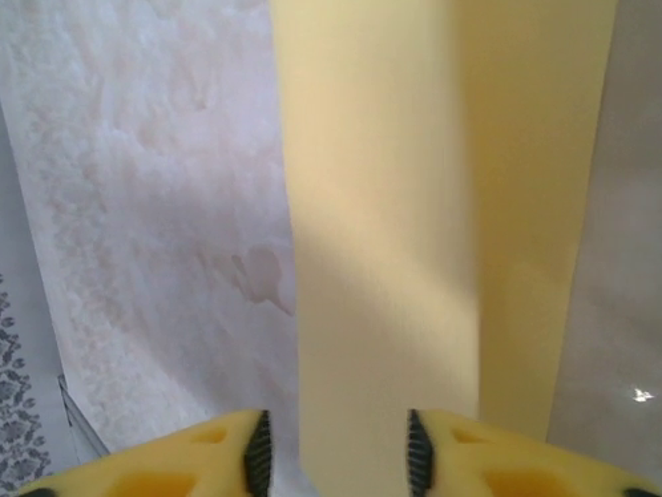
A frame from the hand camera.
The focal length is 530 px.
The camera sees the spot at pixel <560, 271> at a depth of 0.11 metres.
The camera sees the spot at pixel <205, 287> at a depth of 0.27 metres.
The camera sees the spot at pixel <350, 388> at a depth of 0.19 metres.
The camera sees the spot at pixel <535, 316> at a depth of 0.12 metres.
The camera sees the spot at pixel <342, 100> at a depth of 0.16 metres.
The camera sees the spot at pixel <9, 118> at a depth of 0.56 metres.
